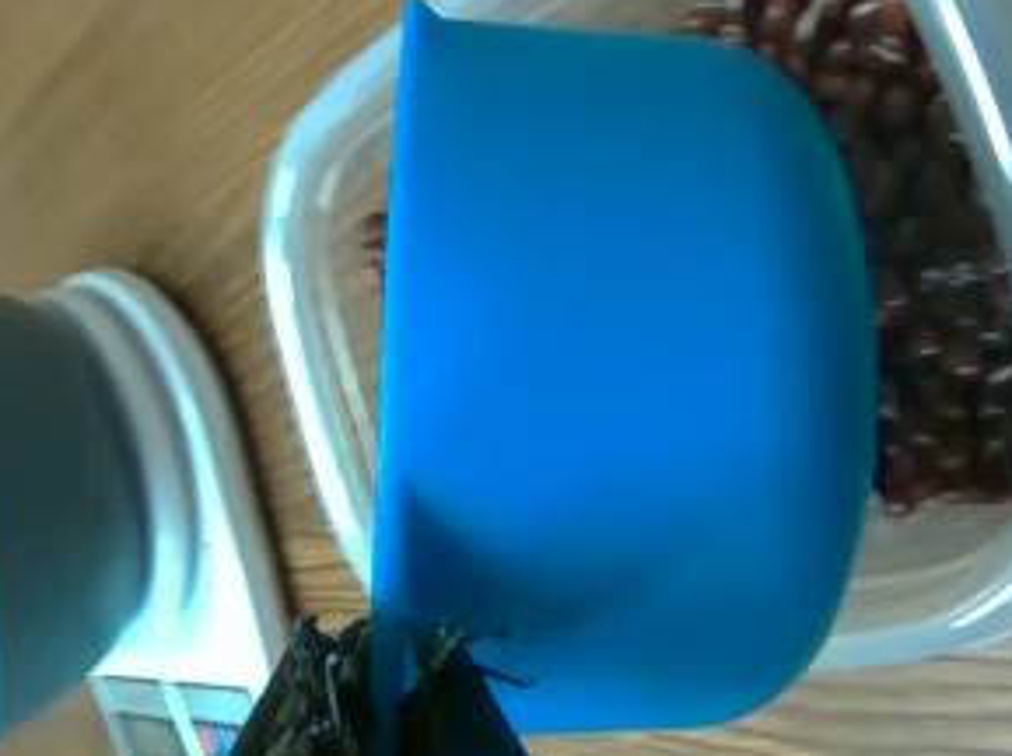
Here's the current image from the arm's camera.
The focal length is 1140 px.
> If you measured the small blue scoop at column 632, row 306 with a tape, what would you get along its longest side (inches)?
2.9 inches.
> distance camera the scale at column 180, row 677
(Unit: inches)
17.0 inches.
> what's the real distance the scale at column 180, row 677 to the small blue scoop at column 632, row 306
(Unit: inches)
14.6 inches.
